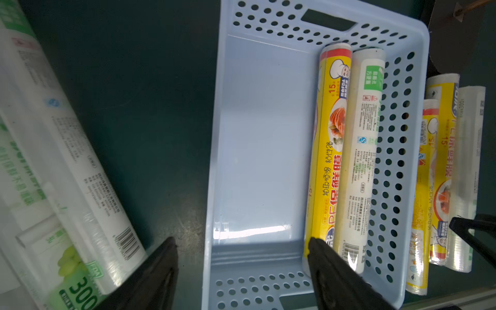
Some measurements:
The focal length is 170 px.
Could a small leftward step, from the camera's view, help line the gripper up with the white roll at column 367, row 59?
no
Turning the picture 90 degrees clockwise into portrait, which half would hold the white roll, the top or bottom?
bottom
